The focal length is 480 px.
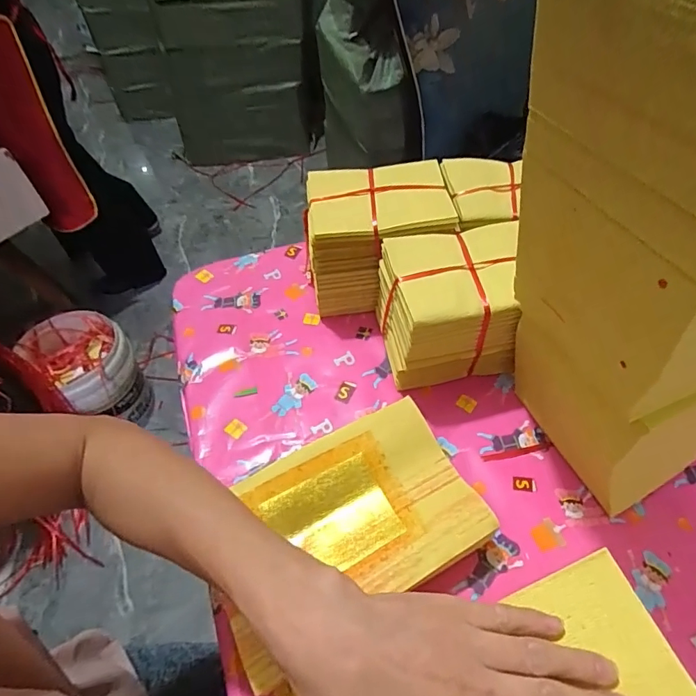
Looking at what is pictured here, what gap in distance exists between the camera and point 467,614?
0.859 feet

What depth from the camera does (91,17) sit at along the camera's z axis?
7.524 feet

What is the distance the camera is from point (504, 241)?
1.698 ft

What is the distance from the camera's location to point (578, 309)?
34.8 cm

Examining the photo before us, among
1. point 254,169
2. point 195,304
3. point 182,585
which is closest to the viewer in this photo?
point 195,304

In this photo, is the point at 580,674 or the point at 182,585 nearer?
the point at 580,674

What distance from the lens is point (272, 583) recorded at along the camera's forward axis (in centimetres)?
26.4

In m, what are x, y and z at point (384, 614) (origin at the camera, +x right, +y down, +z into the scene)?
(0.021, 0.139, 0.254)

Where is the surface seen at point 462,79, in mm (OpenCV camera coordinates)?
(284, -653, 1128)

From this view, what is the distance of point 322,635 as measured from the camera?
241 mm

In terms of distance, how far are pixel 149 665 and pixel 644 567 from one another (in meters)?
0.521

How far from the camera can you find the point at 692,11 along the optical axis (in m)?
0.168

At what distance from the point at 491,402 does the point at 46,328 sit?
119.4 cm

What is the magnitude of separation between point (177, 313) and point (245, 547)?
1.405ft

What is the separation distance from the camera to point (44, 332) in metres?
1.296

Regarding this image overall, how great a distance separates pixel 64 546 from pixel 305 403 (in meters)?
0.985

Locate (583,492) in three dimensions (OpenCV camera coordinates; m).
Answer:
(0.242, 0.148, 0.470)

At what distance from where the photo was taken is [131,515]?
0.319 m

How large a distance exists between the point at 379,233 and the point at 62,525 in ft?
3.752

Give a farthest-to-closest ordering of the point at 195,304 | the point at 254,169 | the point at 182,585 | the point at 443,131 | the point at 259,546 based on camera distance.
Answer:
the point at 254,169 > the point at 443,131 > the point at 182,585 > the point at 195,304 > the point at 259,546

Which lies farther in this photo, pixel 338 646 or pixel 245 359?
pixel 245 359

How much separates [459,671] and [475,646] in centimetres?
1.6

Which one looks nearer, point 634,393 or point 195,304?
point 634,393
